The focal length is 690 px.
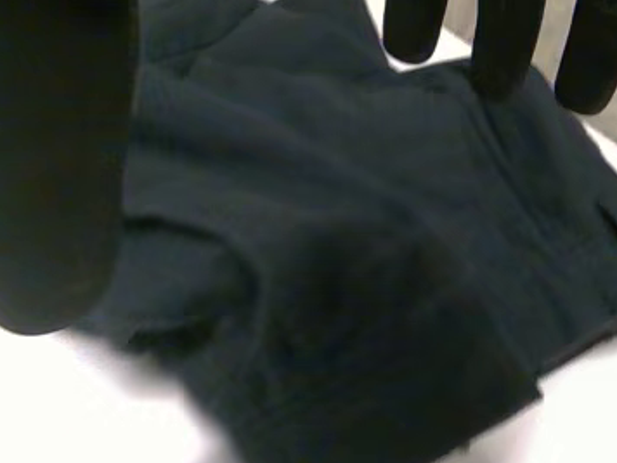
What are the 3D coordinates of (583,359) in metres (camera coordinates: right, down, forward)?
(0.176, 0.082, 0.417)

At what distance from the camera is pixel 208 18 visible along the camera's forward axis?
47.5 cm

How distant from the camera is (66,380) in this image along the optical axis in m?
0.340

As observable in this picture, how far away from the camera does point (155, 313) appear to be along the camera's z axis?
342 millimetres

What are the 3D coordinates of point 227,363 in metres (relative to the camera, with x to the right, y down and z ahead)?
(-0.039, 0.065, 0.339)

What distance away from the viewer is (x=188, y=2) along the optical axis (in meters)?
0.479

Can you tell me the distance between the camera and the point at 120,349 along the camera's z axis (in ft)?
1.168

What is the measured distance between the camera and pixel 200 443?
0.335m

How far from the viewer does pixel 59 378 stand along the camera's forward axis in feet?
1.115

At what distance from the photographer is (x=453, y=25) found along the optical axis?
68.6cm

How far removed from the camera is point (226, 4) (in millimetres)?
484
